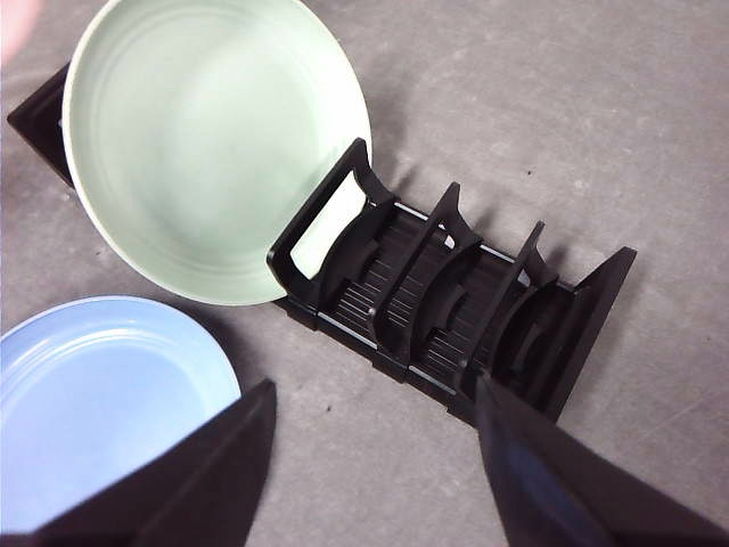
what's the side-to-side gap from the fingers to the blue plate at (109, 378)
No need to be exact.
left: 7 in
What's the left-right, up-down, front-back correction to get the jaws on the green plate at (211, 111)? No need to be exact.
left: 4 in, up: 2 in, forward: 9 in
After a 4 in push forward along its pointing axis, is the end effector still shy of the blue plate at (109, 378)?
yep
